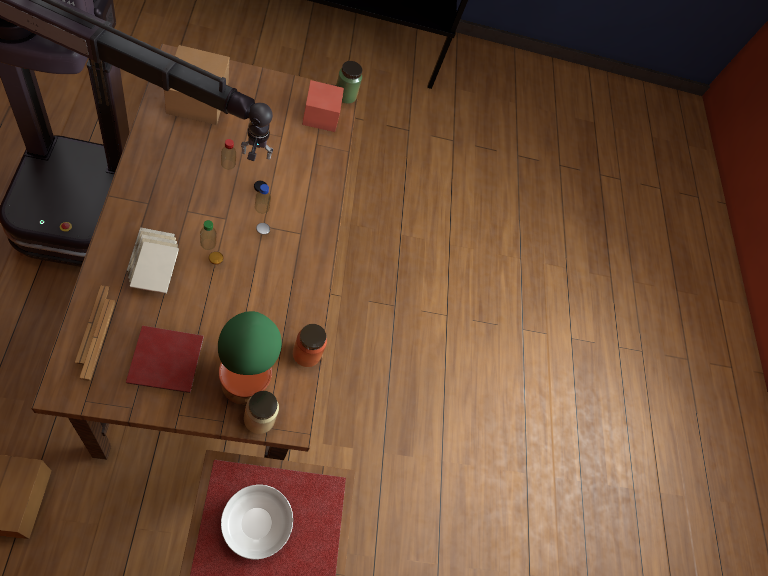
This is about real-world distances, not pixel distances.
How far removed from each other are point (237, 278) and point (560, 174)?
2.47 metres

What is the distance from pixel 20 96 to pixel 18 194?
44.5 cm

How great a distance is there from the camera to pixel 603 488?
315.1 cm

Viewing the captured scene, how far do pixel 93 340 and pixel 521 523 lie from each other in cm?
200.4

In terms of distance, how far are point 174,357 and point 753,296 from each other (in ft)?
11.10

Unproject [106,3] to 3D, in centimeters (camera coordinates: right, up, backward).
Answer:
(-95.2, 97.6, -224.5)

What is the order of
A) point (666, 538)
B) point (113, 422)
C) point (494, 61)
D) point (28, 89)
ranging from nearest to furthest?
point (113, 422)
point (28, 89)
point (666, 538)
point (494, 61)

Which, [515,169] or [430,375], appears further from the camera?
[515,169]

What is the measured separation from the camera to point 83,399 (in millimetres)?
2011

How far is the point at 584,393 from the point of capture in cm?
337.2

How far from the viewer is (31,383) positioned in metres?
2.76

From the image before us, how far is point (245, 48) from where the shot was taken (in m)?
3.94

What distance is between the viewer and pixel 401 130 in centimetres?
392.3

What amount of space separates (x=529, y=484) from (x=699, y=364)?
130.6 centimetres

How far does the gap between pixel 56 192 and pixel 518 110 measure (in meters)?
2.78

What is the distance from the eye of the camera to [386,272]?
3.43 meters

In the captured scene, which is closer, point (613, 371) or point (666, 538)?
point (666, 538)

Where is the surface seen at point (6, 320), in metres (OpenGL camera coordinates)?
(-1.648, -0.142, -2.856)

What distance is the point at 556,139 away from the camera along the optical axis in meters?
4.20

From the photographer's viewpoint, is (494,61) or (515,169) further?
(494,61)

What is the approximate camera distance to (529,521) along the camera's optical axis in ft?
9.81

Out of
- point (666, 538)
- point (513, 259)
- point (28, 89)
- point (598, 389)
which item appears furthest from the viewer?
point (513, 259)

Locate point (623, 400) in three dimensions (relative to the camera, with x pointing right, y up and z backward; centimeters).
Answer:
(124.7, -58.6, -340.8)
